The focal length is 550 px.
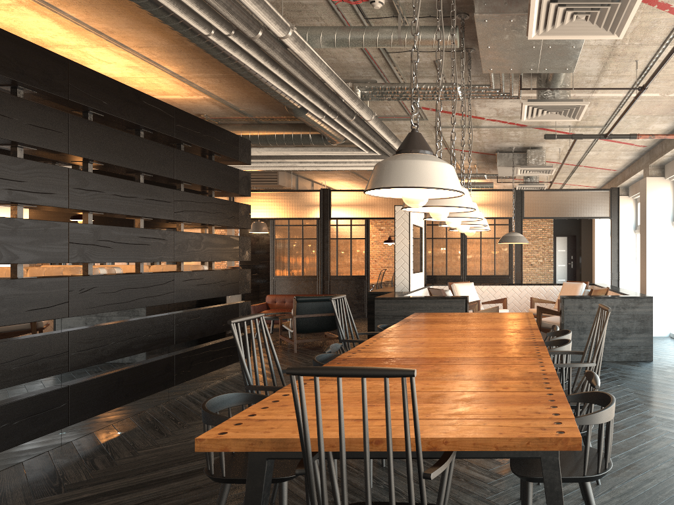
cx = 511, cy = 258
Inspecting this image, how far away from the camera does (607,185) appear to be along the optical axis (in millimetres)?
13096

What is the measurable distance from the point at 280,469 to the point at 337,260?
34.3 feet

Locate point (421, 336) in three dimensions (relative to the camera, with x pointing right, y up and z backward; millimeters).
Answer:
(-604, -533, -3726)

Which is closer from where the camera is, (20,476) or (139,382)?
(20,476)

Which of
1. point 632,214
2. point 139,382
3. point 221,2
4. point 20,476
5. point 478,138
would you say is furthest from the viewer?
point 632,214

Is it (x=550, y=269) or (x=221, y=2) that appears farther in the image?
(x=550, y=269)

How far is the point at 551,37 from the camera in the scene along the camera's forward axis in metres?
3.45

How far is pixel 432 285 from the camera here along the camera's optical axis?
1041cm

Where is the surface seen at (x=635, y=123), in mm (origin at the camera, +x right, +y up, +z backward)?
(1652, 1782, -7273)

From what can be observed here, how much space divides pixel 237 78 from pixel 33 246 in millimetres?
2506

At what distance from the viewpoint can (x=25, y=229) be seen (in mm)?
3537

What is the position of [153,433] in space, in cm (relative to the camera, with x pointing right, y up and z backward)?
(-270, -133, -414)

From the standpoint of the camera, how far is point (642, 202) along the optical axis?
31.0 feet

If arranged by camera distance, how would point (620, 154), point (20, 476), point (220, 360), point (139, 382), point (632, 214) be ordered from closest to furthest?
point (20, 476), point (139, 382), point (220, 360), point (620, 154), point (632, 214)

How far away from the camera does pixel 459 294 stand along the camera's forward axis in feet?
30.8

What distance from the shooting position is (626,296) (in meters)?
6.97

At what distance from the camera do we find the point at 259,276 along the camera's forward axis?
1717cm

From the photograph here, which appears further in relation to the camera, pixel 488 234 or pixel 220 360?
pixel 488 234

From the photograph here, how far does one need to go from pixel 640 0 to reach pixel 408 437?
258 cm

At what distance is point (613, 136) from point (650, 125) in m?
1.11

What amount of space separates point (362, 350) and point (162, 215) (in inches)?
119

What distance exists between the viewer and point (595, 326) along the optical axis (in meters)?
3.49

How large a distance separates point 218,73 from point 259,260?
13097mm
